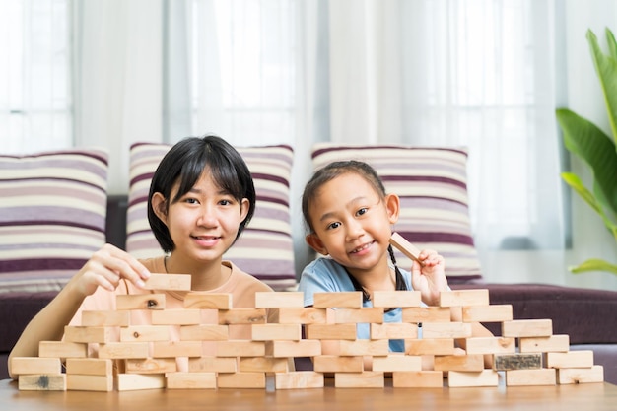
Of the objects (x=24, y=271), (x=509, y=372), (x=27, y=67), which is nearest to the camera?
(x=509, y=372)

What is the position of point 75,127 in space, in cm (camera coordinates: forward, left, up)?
(334, 91, 30)

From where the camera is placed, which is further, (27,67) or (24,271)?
(27,67)

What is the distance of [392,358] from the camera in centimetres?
100

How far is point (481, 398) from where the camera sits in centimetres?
91

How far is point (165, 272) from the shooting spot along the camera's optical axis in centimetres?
157

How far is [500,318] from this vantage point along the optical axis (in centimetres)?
103

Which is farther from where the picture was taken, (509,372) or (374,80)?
(374,80)

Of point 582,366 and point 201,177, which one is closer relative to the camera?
point 582,366

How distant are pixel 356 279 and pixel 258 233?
1.36 m

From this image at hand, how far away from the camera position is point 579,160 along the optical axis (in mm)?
3459

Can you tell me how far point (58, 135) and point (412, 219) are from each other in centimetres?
143

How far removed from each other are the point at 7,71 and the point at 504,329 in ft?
9.08

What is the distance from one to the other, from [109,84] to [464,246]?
59.2 inches

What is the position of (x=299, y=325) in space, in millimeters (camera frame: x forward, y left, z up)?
(978, 11, -138)

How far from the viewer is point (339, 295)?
38.9 inches

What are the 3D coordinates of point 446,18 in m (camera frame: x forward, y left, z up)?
(3.43, -0.56, 0.75)

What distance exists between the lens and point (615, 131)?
127 inches

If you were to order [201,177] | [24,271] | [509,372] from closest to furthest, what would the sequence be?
[509,372] < [201,177] < [24,271]

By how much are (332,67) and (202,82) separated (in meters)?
0.51

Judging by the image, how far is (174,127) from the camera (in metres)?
3.38

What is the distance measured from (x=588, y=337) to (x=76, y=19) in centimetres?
223

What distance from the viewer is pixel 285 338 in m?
0.98
